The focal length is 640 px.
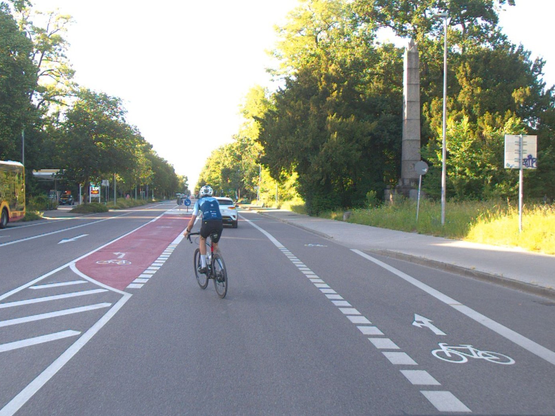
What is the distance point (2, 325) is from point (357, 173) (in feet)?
132

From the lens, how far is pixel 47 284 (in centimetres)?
1069

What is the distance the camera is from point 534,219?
2084 centimetres

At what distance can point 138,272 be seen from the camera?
1282 centimetres

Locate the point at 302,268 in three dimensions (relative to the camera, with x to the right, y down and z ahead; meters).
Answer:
(0.56, 1.31, 14.81)

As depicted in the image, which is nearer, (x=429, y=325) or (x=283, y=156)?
(x=429, y=325)

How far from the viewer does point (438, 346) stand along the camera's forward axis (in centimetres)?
701

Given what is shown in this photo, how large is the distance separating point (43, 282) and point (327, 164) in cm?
3395

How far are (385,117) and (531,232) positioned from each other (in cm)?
2824

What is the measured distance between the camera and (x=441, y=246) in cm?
2030

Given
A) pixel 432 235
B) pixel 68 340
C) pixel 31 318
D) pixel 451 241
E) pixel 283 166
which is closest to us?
pixel 68 340

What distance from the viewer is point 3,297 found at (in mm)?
9310

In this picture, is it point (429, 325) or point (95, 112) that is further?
point (95, 112)

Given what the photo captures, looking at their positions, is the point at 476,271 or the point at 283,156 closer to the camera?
the point at 476,271

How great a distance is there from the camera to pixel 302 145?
44.6 metres

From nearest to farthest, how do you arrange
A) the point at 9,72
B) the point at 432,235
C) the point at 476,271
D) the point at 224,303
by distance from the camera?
the point at 224,303, the point at 476,271, the point at 432,235, the point at 9,72

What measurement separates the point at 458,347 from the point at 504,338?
905 millimetres

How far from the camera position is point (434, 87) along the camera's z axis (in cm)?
4584

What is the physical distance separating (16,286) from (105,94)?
52915mm

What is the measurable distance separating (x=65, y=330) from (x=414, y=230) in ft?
76.2

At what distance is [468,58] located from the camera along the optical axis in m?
44.5

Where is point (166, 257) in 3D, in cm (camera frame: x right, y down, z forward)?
(-279, 118, 1598)

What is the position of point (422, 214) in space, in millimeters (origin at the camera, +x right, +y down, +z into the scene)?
(6564, 292, 29516)
